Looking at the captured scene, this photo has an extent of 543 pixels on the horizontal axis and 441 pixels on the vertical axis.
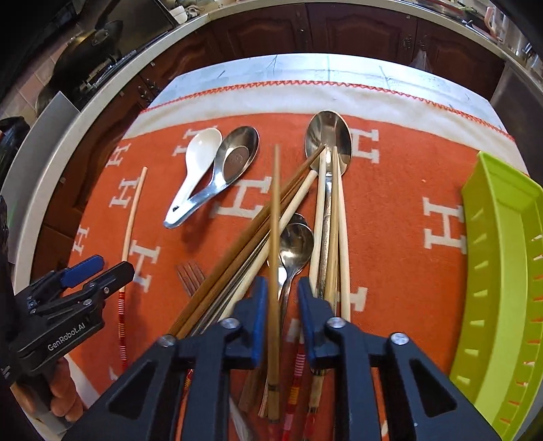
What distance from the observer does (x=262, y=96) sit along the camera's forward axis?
22.2 centimetres

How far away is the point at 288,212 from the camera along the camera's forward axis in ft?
0.460

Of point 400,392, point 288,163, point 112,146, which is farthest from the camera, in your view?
point 112,146

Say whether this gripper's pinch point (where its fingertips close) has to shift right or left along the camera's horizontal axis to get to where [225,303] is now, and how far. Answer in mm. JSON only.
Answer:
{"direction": "left", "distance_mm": 38}

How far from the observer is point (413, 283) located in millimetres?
123

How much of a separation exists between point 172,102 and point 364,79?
0.306 metres

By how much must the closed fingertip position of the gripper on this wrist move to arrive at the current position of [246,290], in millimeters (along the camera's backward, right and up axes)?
(-5, -24, -2)

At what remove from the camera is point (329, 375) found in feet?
0.367

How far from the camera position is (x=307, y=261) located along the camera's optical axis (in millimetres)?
136

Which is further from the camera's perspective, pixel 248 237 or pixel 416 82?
pixel 416 82

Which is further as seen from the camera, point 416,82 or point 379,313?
point 416,82

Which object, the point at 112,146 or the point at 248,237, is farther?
the point at 112,146

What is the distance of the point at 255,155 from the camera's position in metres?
0.184

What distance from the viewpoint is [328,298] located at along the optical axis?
121mm

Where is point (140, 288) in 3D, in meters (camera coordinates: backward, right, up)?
(-0.158, -0.131, -0.053)

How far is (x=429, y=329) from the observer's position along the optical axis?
108 millimetres

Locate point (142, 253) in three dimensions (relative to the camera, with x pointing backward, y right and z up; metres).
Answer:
(-0.170, -0.135, -0.021)

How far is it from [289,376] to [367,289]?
78 millimetres

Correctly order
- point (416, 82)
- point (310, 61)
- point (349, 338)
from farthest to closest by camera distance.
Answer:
point (310, 61), point (416, 82), point (349, 338)

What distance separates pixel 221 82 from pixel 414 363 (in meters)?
0.389

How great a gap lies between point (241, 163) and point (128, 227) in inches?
5.64

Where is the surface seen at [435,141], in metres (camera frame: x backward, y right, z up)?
(-0.160, 0.162, 0.095)

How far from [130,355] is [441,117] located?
431 millimetres

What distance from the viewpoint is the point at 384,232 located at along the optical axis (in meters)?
0.139

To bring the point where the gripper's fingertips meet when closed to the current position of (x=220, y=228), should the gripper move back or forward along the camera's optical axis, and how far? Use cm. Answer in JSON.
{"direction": "forward", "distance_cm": 3.4}

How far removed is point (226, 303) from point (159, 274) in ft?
0.252

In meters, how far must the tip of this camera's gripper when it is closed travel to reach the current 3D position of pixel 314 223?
0.051
